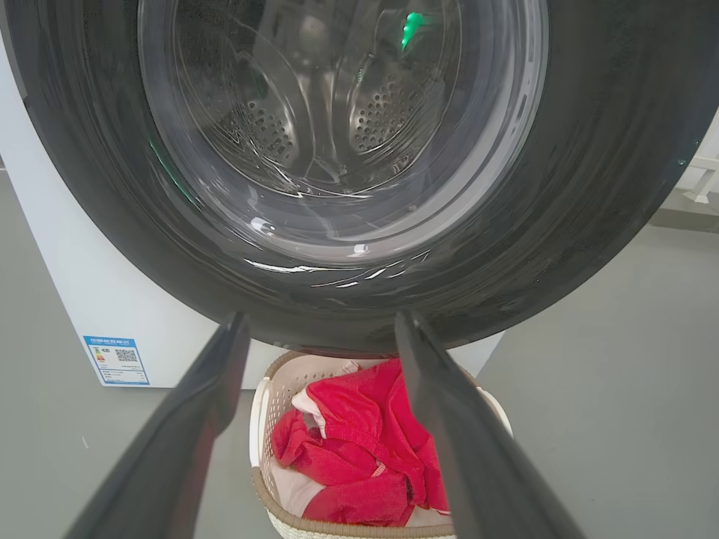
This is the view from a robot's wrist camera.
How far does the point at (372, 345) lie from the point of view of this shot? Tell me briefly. Its depth is about 42.2 cm.
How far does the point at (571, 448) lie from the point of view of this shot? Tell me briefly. Its depth is about 64.9 cm.
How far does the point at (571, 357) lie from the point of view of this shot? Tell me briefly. Its depth is about 84.3 cm.
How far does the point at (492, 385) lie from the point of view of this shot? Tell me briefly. Its depth is about 73.2 cm.
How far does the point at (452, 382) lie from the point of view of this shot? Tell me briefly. Its depth is about 7.6 cm.
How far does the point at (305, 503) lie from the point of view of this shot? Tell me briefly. Its depth is about 44.5 cm.
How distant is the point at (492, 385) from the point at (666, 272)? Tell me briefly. Looks like 91.1 cm.
